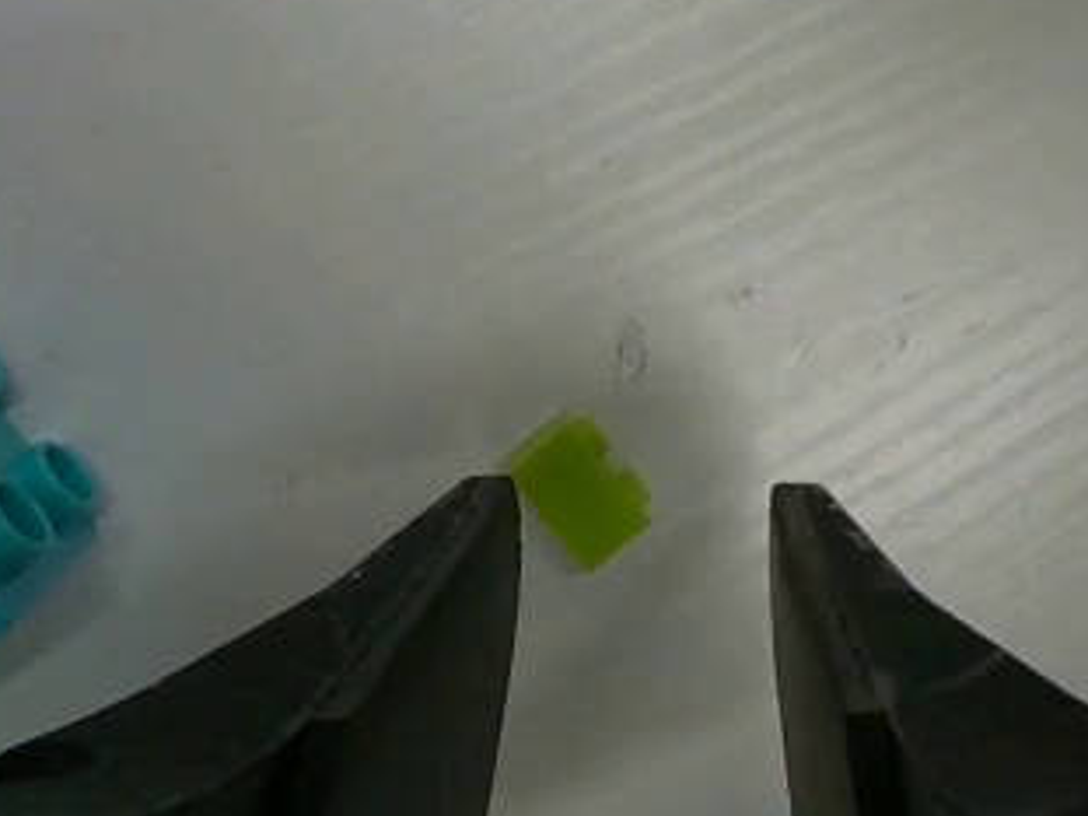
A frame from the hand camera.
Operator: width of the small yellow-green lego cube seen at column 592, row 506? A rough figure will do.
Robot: 1 cm.
